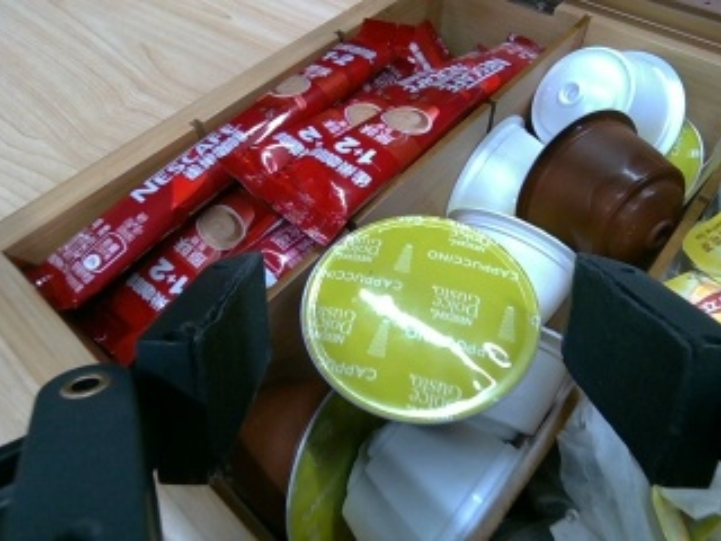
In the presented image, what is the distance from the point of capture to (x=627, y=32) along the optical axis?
180mm

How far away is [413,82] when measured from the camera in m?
0.181

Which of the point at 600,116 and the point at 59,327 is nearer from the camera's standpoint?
the point at 59,327

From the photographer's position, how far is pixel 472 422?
0.119 meters

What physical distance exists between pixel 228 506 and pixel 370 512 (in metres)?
0.035

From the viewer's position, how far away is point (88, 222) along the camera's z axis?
14.7 centimetres

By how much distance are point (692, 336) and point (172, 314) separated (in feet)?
0.241

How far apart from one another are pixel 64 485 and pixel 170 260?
114mm

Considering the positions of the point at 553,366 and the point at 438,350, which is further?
the point at 553,366

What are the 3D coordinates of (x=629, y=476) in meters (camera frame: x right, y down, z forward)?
(0.054, 0.042, 0.096)

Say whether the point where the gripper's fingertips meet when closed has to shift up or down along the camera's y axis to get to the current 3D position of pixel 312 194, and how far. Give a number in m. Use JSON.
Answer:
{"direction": "up", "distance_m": 0.029}

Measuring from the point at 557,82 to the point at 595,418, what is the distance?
0.121 metres

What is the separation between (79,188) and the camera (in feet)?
0.482

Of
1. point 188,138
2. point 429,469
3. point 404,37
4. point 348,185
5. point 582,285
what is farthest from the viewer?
point 404,37

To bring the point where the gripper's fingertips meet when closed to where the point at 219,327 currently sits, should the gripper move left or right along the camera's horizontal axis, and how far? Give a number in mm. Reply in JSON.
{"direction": "left", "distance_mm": 34}

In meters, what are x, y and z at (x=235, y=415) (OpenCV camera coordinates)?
(-0.020, 0.023, 0.078)

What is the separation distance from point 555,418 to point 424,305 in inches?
1.50

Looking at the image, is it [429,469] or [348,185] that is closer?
[429,469]

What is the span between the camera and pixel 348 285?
0.112 metres

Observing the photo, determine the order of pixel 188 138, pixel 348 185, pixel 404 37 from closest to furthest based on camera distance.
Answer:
pixel 348 185
pixel 188 138
pixel 404 37

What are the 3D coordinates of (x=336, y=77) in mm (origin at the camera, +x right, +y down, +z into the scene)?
(-8, -66, 169)

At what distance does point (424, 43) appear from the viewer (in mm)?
218

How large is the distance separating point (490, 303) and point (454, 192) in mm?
73

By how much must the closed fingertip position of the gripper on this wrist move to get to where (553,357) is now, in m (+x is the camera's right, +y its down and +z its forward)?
(0.037, 0.014, 0.012)

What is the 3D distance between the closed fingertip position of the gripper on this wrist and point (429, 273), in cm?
0.8

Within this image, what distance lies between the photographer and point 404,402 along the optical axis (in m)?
0.097

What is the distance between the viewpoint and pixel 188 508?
95 millimetres
